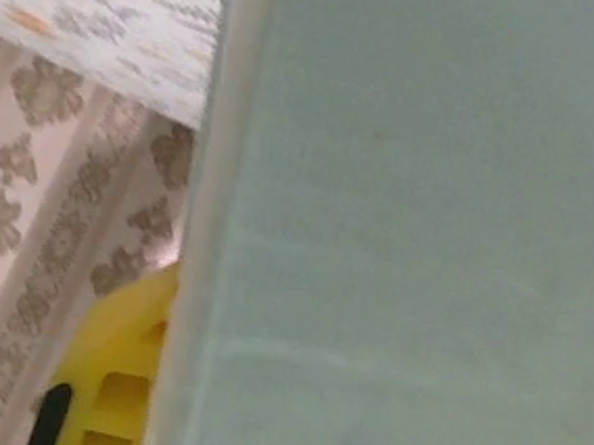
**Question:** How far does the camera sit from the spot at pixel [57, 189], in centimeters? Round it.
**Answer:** 75 centimeters.

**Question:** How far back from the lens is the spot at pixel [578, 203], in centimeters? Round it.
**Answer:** 7 centimeters.

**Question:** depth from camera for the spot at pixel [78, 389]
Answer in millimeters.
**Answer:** 179 millimeters.

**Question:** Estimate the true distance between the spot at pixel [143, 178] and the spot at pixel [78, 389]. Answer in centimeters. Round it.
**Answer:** 61 centimeters.

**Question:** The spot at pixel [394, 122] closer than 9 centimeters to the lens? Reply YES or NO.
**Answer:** YES.

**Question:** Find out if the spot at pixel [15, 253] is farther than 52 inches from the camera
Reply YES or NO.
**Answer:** NO.

